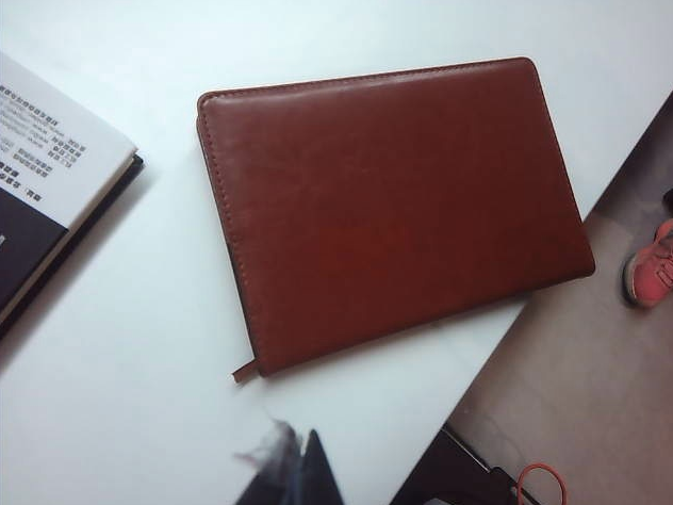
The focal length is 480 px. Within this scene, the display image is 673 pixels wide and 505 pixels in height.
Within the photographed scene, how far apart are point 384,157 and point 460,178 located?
48mm

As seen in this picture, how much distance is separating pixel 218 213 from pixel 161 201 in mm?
34

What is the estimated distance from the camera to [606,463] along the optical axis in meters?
1.139

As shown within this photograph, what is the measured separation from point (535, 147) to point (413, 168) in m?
0.086

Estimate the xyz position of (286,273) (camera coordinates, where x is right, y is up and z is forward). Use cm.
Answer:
(-2.5, -1.1, 24.6)

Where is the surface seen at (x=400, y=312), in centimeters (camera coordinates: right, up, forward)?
(3.5, -3.3, 26.0)

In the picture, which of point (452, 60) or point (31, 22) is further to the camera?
point (452, 60)

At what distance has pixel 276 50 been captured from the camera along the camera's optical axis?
0.286 metres

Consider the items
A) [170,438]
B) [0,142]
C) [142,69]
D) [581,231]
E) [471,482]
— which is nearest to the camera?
[0,142]

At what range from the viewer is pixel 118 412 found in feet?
0.769

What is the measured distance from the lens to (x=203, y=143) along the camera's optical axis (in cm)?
24.6

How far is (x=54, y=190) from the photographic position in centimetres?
21.9

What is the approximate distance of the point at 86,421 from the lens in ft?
0.755

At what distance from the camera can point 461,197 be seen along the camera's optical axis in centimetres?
28.1

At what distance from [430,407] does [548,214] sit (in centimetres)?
13.8

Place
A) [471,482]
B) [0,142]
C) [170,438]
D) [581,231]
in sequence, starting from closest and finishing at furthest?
1. [0,142]
2. [170,438]
3. [581,231]
4. [471,482]

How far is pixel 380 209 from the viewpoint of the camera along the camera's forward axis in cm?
26.5

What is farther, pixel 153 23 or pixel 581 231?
pixel 581 231

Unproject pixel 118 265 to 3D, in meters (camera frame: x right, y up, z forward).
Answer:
(-0.109, -0.007, 0.244)

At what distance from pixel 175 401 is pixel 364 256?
12.0 centimetres

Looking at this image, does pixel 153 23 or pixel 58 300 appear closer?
pixel 58 300

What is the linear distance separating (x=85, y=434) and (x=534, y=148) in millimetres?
292

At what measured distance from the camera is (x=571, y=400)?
1.141 metres
